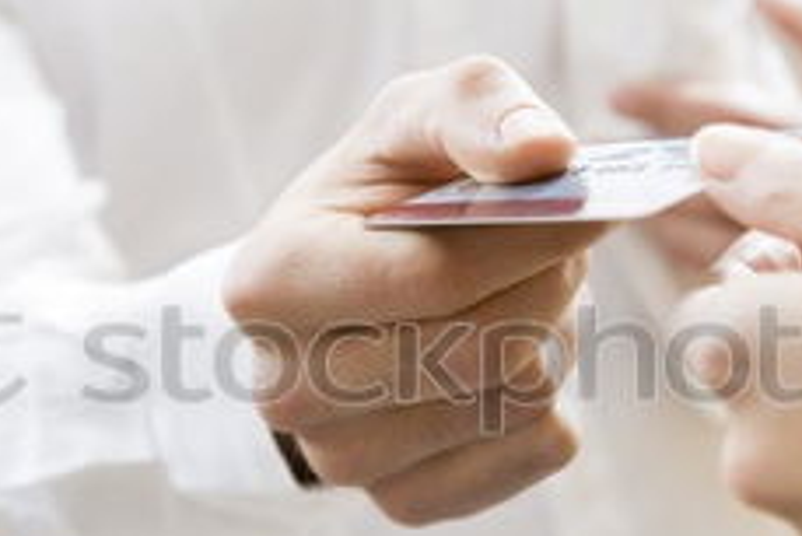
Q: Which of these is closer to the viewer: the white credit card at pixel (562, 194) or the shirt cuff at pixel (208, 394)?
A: The white credit card is nearer the lens.
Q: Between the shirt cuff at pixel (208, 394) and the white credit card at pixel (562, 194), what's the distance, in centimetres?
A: ~21.5 centimetres
